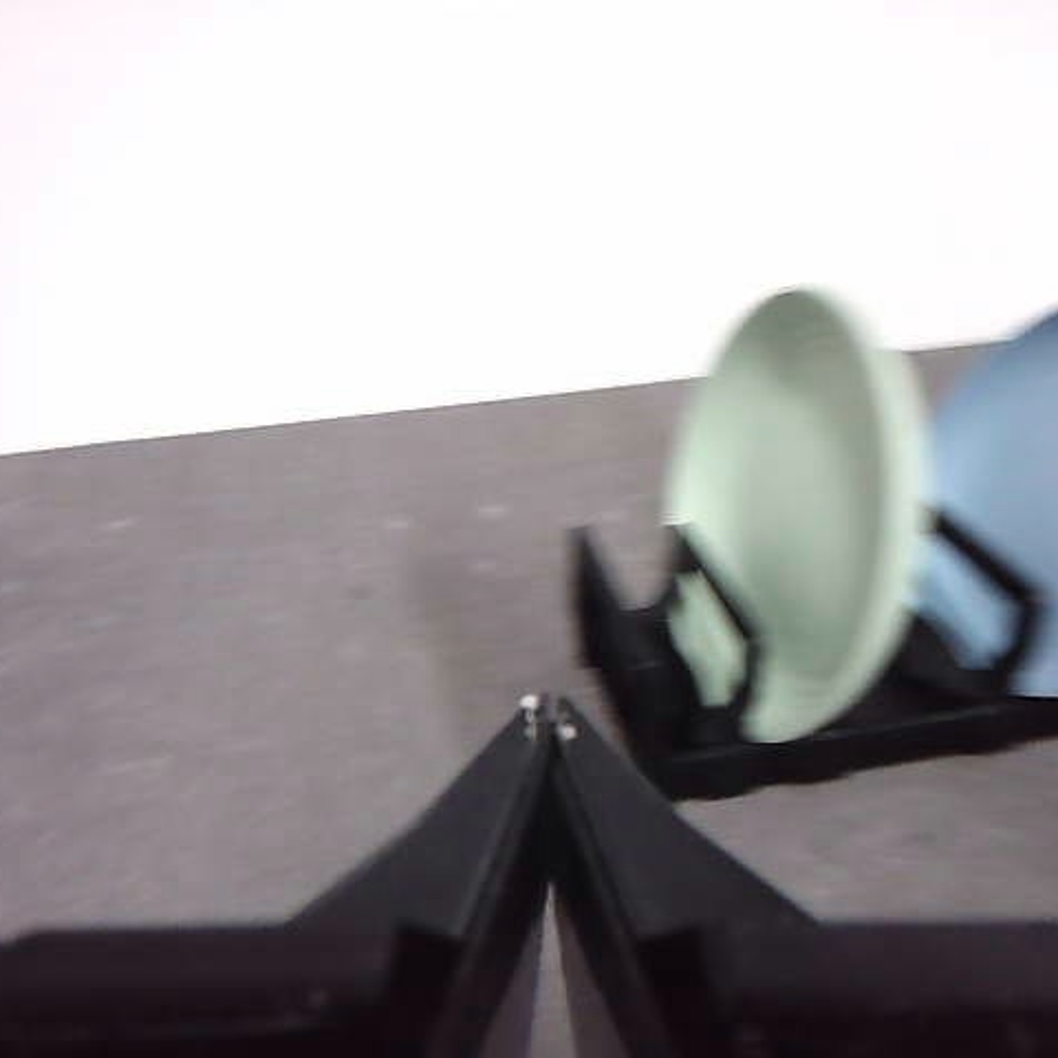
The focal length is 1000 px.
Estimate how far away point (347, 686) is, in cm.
50.0
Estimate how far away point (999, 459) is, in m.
0.509
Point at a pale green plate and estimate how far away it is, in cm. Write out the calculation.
Position in the image: (799, 461)
Opposite edges: (796, 292), (796, 737)
Apparent size = 737 − 292 = 445 px
Physical size ≈ 18.8 cm
Depth = focal length × physical size ÷ apparent size = 1000 × 18.8 ÷ 445 = 42.2 cm
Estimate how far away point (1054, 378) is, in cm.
50.5
